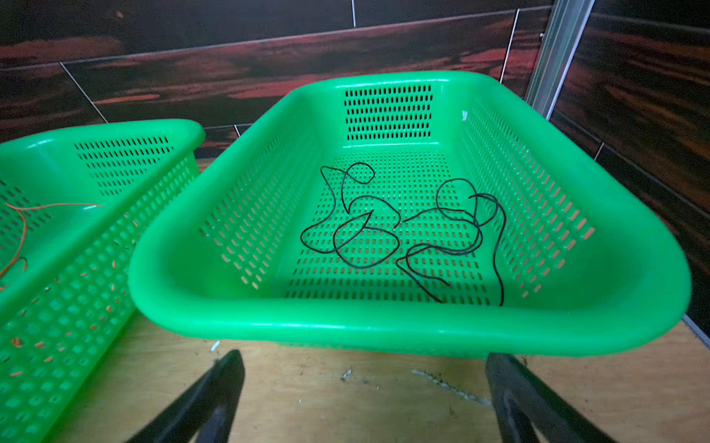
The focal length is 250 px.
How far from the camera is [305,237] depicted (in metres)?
0.263

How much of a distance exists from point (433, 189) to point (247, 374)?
252 mm

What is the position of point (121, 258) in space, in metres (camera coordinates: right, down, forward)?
(-0.202, 0.031, 0.210)

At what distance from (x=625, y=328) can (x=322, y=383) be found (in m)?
0.162

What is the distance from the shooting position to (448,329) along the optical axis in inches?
3.91

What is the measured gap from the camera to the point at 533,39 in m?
0.346

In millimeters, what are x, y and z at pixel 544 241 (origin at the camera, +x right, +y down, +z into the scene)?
(129, 14, 173)

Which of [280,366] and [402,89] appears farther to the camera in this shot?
[402,89]

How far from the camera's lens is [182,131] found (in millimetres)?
288

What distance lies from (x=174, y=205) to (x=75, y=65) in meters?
0.461

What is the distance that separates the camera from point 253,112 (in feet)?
1.411

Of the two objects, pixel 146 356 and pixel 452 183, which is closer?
pixel 146 356

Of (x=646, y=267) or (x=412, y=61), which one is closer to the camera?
(x=646, y=267)

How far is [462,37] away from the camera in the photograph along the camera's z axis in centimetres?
34.9

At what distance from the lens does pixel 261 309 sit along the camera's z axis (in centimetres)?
11.2

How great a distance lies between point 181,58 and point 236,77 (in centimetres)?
8.1

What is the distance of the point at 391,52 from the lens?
365mm

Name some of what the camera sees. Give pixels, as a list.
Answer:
- black cable (476, 226)
